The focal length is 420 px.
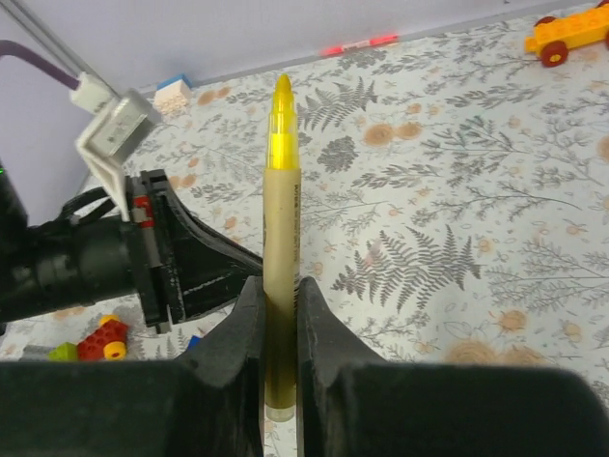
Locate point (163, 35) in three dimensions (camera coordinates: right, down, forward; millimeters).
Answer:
(-266, -364, 775)

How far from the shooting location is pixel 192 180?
0.68 metres

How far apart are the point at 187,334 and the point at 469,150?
1.354ft

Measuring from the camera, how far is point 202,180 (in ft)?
2.21

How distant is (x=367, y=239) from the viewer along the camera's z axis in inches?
19.41

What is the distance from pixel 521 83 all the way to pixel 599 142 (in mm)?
122

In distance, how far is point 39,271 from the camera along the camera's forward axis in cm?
24.4

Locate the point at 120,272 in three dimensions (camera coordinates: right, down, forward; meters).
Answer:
(-0.119, 0.029, 0.262)

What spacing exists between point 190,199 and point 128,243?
1.388ft

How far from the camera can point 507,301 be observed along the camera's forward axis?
0.40 metres

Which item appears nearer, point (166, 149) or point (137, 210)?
point (137, 210)

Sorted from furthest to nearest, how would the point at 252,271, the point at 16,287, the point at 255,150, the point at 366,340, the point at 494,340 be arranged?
the point at 255,150
the point at 366,340
the point at 494,340
the point at 252,271
the point at 16,287

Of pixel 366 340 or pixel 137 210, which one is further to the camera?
pixel 366 340

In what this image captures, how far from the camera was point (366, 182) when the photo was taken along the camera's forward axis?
0.54 metres

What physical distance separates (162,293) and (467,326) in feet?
0.93

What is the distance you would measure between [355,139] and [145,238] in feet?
1.27

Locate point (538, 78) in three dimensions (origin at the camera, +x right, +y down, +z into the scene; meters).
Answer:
(0.277, -0.178, 0.510)

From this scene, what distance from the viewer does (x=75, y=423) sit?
0.099 feet

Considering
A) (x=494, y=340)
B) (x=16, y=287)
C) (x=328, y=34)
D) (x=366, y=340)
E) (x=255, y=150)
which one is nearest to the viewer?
(x=16, y=287)

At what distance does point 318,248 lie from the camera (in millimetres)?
513

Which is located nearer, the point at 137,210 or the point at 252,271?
the point at 137,210

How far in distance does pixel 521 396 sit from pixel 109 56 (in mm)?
1001

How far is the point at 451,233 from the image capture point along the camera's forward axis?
1.491 feet
